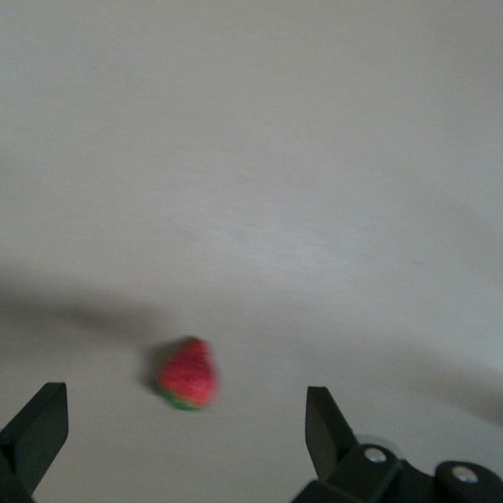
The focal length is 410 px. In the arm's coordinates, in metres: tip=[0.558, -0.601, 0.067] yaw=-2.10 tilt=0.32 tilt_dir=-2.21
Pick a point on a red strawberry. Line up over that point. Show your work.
Red strawberry: at (187, 381)
Spot straight below the gripper: (156, 351)
Error right in the picture ≈ 0.013 m
Error up in the picture ≈ -0.013 m
Picture right, in the arm's axes = (cos(yaw), sin(yaw)) = (cos(-2.10), sin(-2.10)) = (-0.505, -0.863)
Picture up, in the arm's axes = (-sin(yaw), cos(yaw)) = (0.863, -0.505)
Move = error right × picture right + error up × picture up = 0.013 × (-0.505, -0.863) + (-0.013) × (0.863, -0.505) = (-0.018, -0.005) m
New position = tip + move = (0.558, -0.601) + (-0.018, -0.005) = (0.540, -0.606) m
Length of the move = √((-0.018)² + (-0.005)²) = 0.019 m
Lined up before the move (within 0.02 m)? 0.019 < 0.02, so yes
